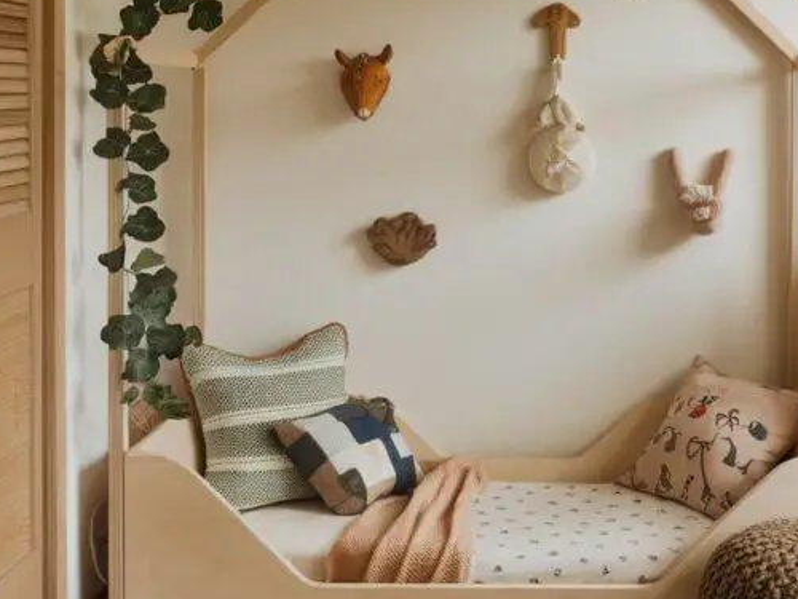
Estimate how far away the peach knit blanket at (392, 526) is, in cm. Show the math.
Edges: (326, 560), (472, 559)
Actual size: about 30.7 cm
Apparent size = sqrt((472 - 326)^2 + (560 - 559)^2) = 146 px
Focal length: about 1320 px
Depth = focal length * actual size / apparent size = 1320 * 30.7 / 146 = 277.6 cm
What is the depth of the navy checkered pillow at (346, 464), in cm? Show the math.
Edges: (283, 452), (393, 406)
Actual size: about 27.0 cm
Apparent size = sqrt((393 - 283)^2 + (452 - 406)^2) = 119 px
Depth = focal length * actual size / apparent size = 1320 * 27.0 / 119 = 299.5 cm
